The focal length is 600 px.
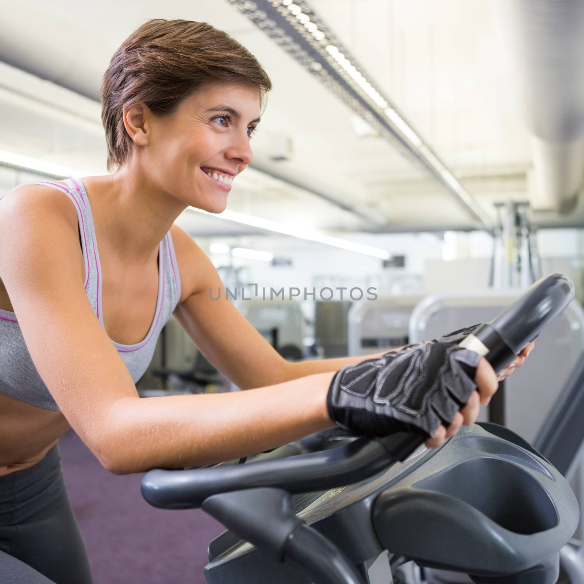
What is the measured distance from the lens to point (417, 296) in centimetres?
454

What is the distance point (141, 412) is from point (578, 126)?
173 inches

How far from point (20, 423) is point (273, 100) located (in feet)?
20.2

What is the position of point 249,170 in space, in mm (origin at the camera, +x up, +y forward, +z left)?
(1697, 8383, 594)

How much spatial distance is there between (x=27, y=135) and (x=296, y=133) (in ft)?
11.9

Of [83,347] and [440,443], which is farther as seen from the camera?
[83,347]

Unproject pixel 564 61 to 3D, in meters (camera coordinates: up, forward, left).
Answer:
(1.10, 2.87, -1.30)

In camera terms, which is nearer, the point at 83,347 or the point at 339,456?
the point at 339,456

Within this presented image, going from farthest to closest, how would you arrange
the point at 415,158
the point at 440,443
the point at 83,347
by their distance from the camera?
the point at 415,158
the point at 83,347
the point at 440,443

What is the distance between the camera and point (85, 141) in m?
8.43

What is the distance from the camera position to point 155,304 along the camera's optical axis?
1025 mm

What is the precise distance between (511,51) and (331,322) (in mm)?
4506

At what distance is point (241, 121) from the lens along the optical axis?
2.89 ft

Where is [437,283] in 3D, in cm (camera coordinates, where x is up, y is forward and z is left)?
(11, 741, -180)

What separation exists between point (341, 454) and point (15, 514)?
73cm

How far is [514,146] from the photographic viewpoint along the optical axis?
8203mm

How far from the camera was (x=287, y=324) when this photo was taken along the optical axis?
263 inches

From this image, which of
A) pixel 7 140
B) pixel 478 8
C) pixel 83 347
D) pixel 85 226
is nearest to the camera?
pixel 83 347

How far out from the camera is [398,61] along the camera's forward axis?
5.36 meters

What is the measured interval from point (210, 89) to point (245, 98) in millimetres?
52

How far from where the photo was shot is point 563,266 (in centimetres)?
745

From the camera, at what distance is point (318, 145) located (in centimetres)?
852

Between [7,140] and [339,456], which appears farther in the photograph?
[7,140]
